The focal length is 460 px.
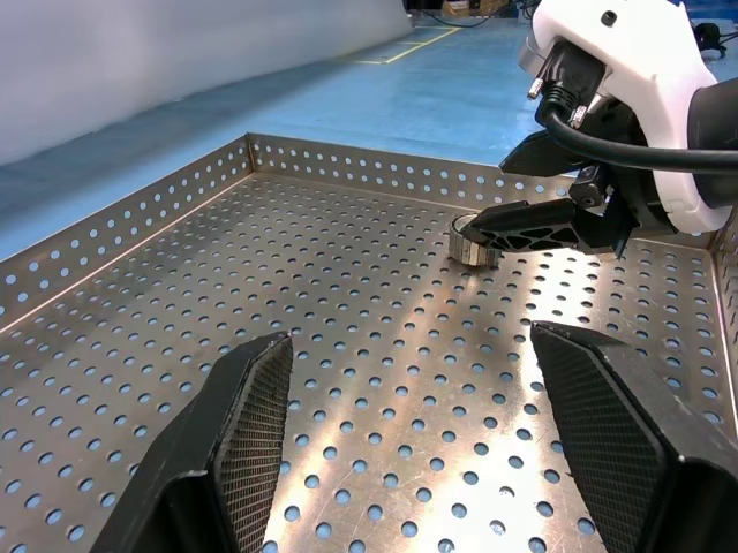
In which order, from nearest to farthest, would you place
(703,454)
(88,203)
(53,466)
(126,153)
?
(703,454), (53,466), (88,203), (126,153)

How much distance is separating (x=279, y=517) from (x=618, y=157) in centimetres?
17.5

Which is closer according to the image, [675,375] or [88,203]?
[675,375]

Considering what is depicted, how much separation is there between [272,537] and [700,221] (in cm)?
20.0

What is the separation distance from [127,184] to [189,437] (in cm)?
45.1

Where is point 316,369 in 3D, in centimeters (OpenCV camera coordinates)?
(-2.7, 4.6, 23.5)

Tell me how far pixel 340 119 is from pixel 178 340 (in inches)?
15.73

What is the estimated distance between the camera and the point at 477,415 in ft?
0.687

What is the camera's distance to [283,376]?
0.318 ft

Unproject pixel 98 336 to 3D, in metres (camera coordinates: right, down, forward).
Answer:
(-0.156, 0.033, 0.259)

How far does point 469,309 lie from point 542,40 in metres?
0.153

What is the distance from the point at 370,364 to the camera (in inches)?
9.31

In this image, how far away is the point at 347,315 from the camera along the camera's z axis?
270mm

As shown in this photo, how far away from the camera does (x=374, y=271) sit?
304 millimetres

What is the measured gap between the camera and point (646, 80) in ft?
0.480

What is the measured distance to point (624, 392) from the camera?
0.232ft

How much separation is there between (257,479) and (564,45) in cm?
16.0

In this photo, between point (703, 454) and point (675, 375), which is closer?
point (703, 454)

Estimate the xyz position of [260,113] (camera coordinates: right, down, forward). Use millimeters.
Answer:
(-145, -222, 602)

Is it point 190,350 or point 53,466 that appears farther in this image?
point 190,350

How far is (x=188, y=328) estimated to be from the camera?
10.38 inches

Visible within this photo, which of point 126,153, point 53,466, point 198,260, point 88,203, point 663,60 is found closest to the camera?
point 663,60

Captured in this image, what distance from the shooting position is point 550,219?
21.1 cm
